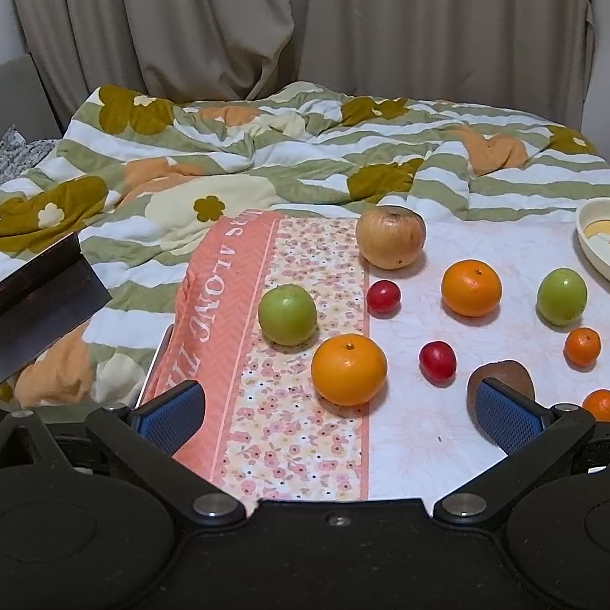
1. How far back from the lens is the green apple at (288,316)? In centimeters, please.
Its depth is about 35 cm.
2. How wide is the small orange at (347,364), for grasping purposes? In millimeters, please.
I'd say 57 mm.
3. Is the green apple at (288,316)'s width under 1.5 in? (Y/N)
N
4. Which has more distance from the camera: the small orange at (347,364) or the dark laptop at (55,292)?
The dark laptop is more distant.
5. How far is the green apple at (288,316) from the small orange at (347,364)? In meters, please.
Around 0.07 m.
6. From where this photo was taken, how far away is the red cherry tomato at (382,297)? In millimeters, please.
About 388 mm from the camera.
